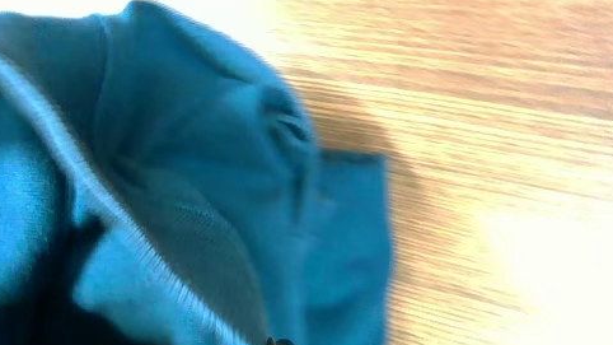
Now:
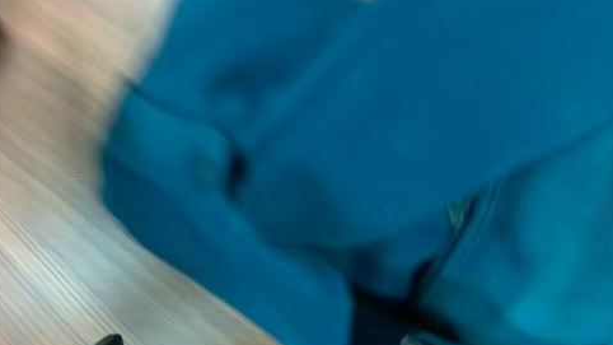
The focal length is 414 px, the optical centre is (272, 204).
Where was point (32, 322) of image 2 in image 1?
out of view
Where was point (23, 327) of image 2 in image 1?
out of view
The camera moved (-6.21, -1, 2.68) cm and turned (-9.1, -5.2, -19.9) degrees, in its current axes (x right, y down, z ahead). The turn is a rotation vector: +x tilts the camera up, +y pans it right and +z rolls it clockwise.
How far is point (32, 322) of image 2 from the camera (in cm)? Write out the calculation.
Match in image 1: out of view, so can't triangulate
Estimated depth ≈ 31.3 cm
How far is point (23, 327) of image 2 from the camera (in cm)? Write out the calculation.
Match in image 1: out of view, so can't triangulate
Estimated depth ≈ 31.6 cm
